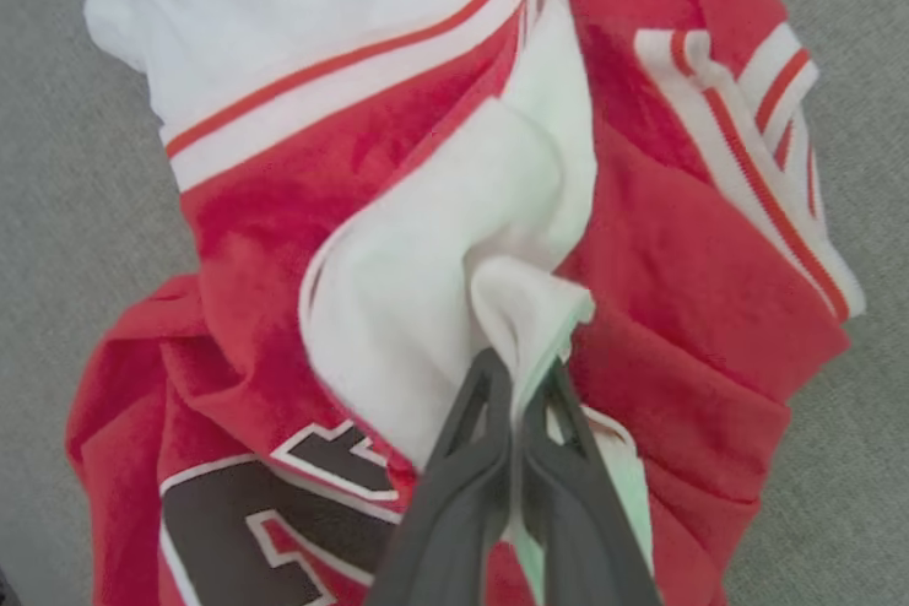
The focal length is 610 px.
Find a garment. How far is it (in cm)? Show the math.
Pixel: (447, 25)
Edge pixels: (200, 258), (839, 258)
Apparent span = 839 - 200 = 639 px
True span ≈ 16.3 cm
Depth = focal length × true span / apparent span = 610 × 16.3 / 639 = 15.6 cm
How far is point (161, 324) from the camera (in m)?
0.152
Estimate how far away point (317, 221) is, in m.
0.157
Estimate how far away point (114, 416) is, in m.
0.163
